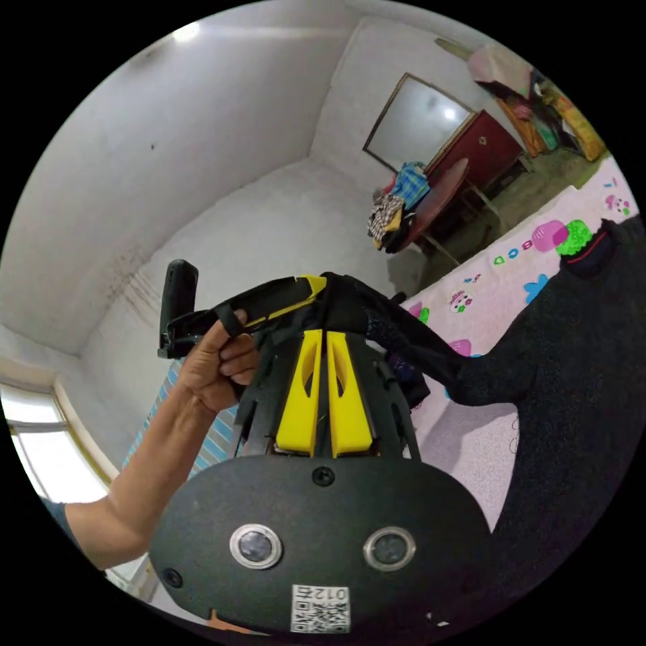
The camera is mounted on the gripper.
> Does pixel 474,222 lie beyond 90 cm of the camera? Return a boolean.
True
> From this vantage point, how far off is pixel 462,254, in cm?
167.2 cm.
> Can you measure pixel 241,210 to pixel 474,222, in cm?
292.8 cm.
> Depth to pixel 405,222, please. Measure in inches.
61.3 in.
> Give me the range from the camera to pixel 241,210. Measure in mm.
2062 mm.
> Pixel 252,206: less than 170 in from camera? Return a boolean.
True
